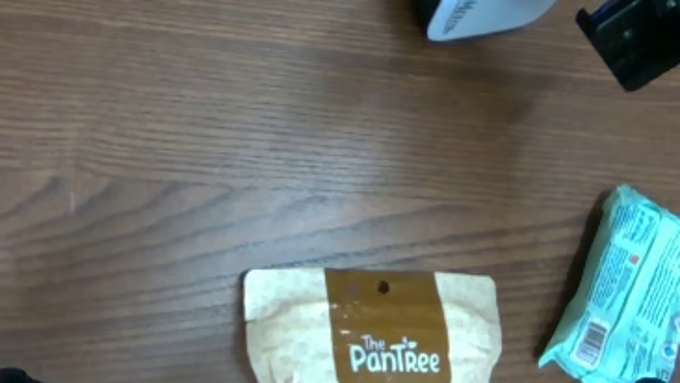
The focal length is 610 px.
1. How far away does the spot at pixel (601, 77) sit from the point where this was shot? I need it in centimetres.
42.0
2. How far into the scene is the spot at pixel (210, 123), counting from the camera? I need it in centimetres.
34.6
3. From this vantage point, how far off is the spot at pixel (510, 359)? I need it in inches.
14.4
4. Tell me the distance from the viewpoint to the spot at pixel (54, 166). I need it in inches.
12.6
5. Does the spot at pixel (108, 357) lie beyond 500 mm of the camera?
no
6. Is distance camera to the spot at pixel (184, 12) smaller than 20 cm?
no
